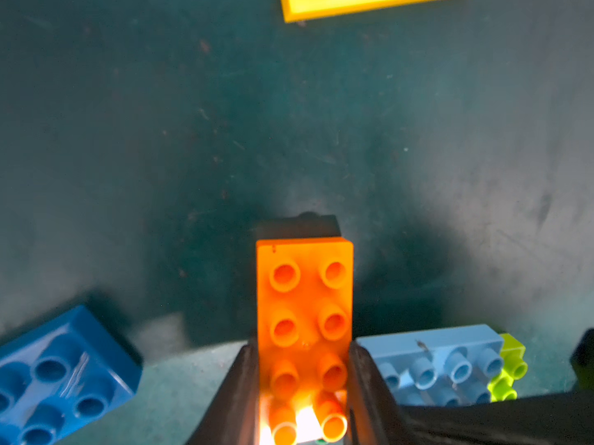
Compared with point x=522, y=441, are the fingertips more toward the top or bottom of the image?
The fingertips are closer to the top edge than point x=522, y=441.
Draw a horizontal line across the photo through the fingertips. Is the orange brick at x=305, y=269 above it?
Yes.
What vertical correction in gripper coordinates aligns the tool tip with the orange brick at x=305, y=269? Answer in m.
It's 0.033 m up in the gripper's frame.
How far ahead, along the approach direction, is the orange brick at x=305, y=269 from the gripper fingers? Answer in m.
Still 0.007 m.
